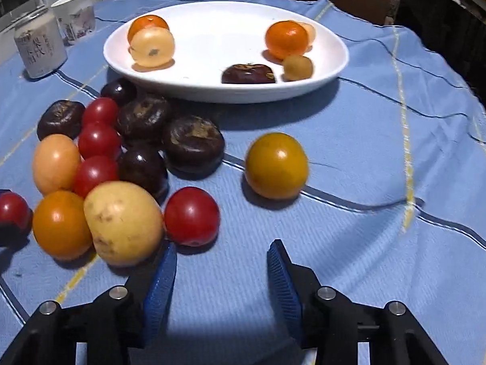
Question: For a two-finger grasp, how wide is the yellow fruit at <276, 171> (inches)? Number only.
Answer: 1.3

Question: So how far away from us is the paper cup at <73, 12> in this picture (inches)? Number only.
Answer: 10.0

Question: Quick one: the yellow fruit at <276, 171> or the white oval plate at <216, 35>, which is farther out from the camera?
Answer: white oval plate

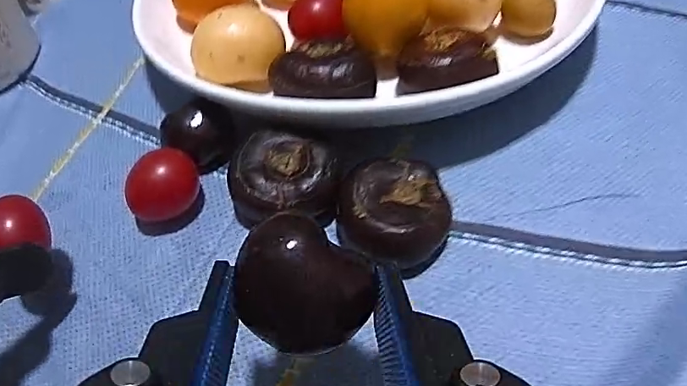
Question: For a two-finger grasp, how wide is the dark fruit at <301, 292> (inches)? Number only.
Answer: 1.3

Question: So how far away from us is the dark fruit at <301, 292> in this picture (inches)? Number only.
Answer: 4.4

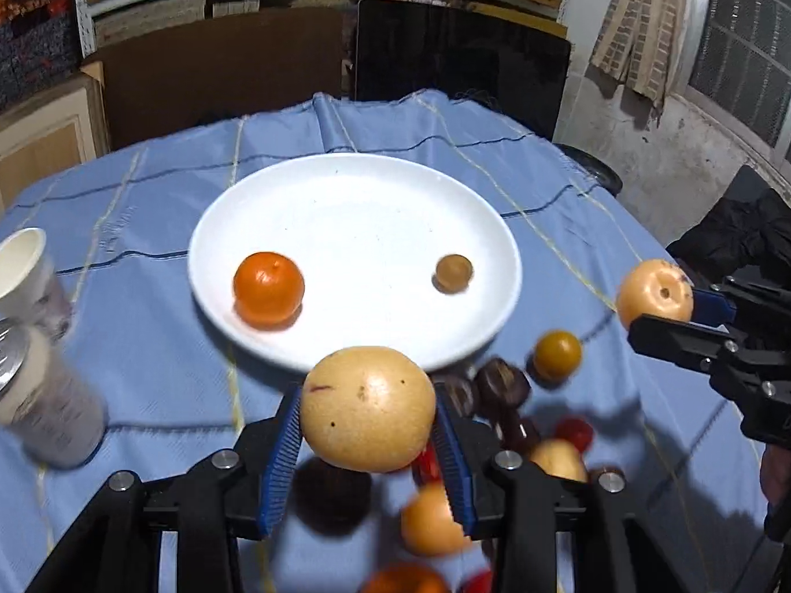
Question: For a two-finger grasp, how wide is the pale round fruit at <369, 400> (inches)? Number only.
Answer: 1.6

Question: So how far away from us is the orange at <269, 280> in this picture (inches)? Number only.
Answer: 8.3

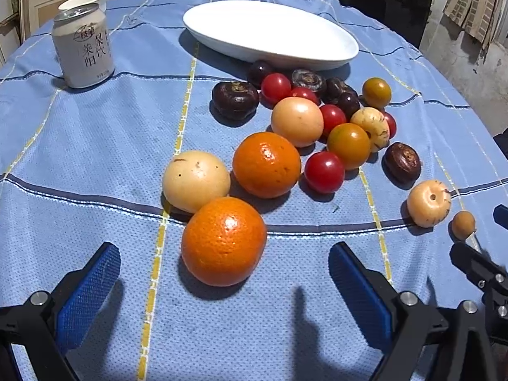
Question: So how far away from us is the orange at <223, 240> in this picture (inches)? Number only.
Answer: 4.3

